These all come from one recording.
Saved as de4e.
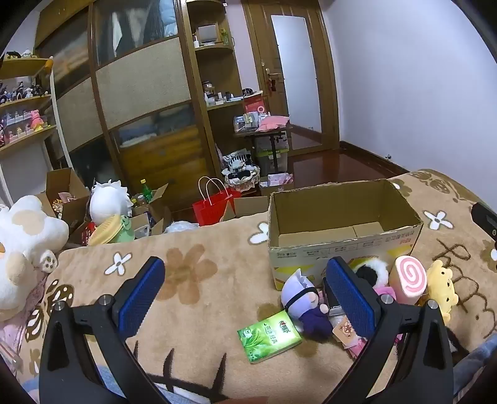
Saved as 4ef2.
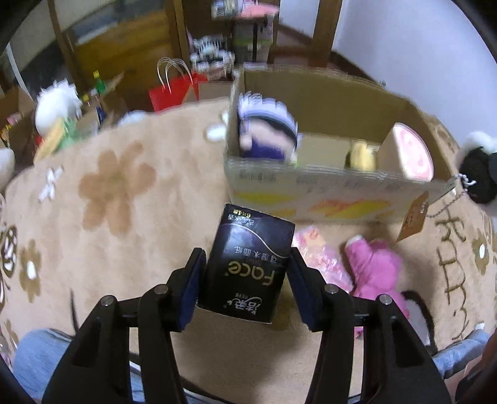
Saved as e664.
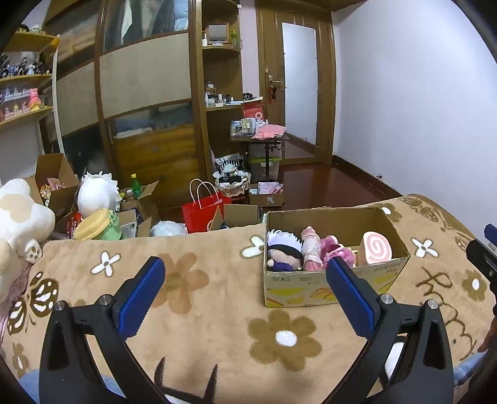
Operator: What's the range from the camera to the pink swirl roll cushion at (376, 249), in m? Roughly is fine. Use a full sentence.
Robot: Along the camera's viewing axis, the pink swirl roll cushion at (376, 249) is 0.25 m out.
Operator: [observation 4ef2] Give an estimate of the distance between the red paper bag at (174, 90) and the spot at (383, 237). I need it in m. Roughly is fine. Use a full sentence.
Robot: The real-world distance between the red paper bag at (174, 90) and the spot at (383, 237) is approximately 0.76 m.
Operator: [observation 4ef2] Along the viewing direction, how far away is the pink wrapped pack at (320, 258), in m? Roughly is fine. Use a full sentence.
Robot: The pink wrapped pack at (320, 258) sits 0.18 m from the camera.
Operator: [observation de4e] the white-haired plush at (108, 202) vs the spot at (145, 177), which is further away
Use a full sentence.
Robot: In terms of distance to the camera, between the white-haired plush at (108, 202) and the spot at (145, 177) the larger belongs to the spot at (145, 177).
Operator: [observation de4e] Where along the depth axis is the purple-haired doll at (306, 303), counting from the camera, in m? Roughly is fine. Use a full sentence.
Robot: The purple-haired doll at (306, 303) lies at roughly 0.21 m from the camera.
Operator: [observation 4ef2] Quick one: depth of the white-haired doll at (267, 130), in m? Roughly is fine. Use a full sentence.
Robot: In camera coordinates, the white-haired doll at (267, 130) has a depth of 0.17 m.
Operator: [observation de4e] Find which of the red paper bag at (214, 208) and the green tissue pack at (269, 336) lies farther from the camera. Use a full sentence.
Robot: Looking at the red paper bag at (214, 208) and the green tissue pack at (269, 336), the one further back is the red paper bag.
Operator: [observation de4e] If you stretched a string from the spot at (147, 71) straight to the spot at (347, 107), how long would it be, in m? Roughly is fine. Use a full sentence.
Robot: The actual distance between the spot at (147, 71) and the spot at (347, 107) is close to 1.99 m.
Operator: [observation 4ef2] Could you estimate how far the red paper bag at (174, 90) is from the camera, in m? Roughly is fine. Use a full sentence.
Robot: From the lens, the red paper bag at (174, 90) is about 0.59 m away.
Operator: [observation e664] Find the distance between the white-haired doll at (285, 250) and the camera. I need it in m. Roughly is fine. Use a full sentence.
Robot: From the look of it, the white-haired doll at (285, 250) is 0.31 m from the camera.
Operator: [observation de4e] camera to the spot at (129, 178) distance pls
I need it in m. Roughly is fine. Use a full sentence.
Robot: From where the picture was taken, the spot at (129, 178) is about 1.29 m away.
